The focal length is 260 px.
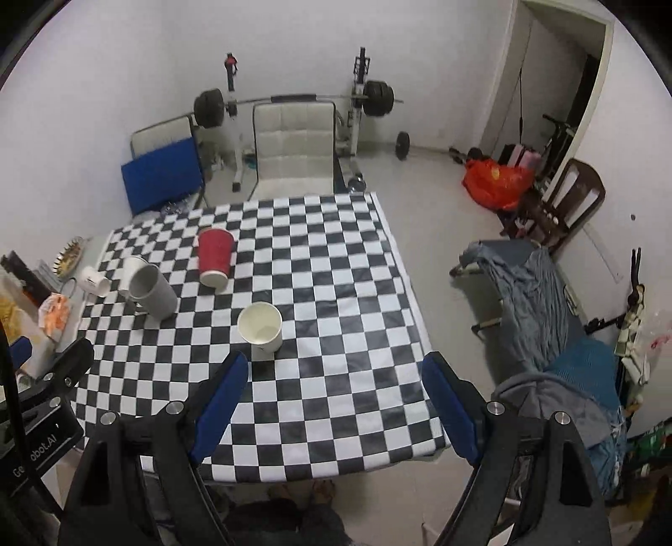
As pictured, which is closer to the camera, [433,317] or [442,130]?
[433,317]

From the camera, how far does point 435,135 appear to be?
2314 mm

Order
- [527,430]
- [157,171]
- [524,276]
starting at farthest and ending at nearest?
[524,276] → [157,171] → [527,430]

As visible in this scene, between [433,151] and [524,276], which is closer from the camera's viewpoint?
[524,276]

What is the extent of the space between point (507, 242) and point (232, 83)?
220.3cm

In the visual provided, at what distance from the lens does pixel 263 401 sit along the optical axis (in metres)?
0.416

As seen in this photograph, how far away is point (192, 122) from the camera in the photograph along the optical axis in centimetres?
102.2

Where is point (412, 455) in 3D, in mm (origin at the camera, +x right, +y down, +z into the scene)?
(138, 299, 372)

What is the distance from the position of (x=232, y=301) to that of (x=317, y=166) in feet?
3.189

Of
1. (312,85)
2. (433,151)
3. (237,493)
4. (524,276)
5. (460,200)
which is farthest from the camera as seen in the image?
(433,151)

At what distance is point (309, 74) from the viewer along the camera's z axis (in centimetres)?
162.9

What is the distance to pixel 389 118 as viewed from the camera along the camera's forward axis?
2108mm

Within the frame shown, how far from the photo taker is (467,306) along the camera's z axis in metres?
1.418

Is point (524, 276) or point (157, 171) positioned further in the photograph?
point (524, 276)

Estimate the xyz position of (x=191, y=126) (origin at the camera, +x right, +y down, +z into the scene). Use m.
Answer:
(-0.751, -0.838, 1.024)

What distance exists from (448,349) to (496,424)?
4.417 feet

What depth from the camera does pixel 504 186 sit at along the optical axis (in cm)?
171.1

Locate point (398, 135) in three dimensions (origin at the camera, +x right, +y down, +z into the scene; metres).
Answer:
(0.639, -1.496, 2.235)

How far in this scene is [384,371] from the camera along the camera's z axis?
0.462 m

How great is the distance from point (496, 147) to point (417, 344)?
10.334 ft

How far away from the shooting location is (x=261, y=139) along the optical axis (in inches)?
43.31

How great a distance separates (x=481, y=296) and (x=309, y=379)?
4.652 feet

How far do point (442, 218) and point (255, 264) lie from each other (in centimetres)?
169.2
